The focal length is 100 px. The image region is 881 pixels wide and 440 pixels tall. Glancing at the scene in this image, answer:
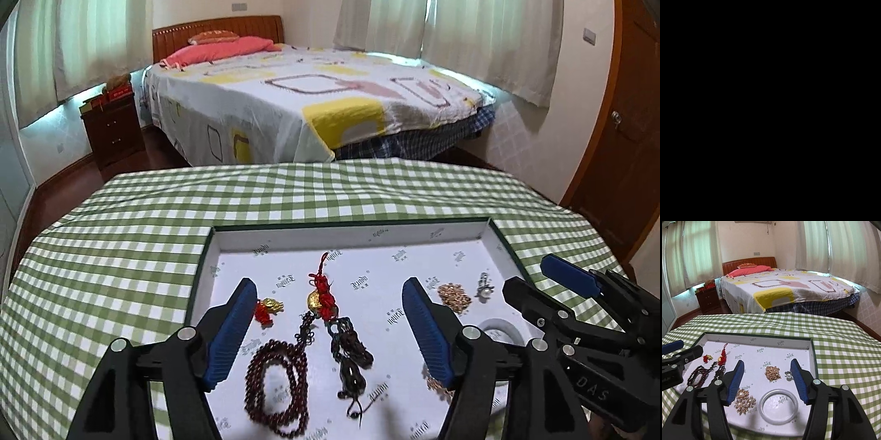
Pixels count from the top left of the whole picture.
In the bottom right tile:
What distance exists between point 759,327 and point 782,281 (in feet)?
1.80

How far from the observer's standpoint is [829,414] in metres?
0.12

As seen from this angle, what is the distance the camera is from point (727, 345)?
11.10 inches

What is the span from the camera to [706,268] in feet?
5.27

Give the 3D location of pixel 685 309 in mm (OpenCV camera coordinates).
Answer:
(-2027, -550, 1782)

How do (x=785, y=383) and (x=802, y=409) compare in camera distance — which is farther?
(x=785, y=383)

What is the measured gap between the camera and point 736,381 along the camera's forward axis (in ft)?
0.26

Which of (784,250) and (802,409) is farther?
(784,250)

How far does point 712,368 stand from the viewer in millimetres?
214

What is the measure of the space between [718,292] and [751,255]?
123.7 cm

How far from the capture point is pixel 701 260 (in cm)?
144.3

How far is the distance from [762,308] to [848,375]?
0.42 meters

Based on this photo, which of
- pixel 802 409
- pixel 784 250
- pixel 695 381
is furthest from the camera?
pixel 784 250

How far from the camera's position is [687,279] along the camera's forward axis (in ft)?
4.68

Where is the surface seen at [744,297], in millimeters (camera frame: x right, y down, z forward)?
(-153, -189, 551)

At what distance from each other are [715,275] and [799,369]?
2437 mm

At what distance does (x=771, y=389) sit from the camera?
17.6 centimetres
